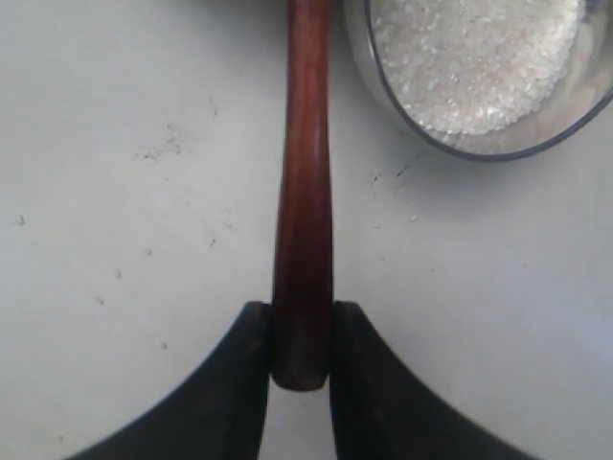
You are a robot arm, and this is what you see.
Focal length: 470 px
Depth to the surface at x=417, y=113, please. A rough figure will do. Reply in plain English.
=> The surface at x=417, y=113 appears at a camera distance of 19 centimetres.
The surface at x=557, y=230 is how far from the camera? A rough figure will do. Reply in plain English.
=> The camera depth at the surface at x=557, y=230 is 32 centimetres.
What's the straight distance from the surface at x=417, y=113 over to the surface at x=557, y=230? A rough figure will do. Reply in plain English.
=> The real-world distance between the surface at x=417, y=113 and the surface at x=557, y=230 is approximately 19 centimetres.
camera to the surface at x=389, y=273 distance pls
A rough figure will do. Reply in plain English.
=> The depth of the surface at x=389, y=273 is 28 centimetres.
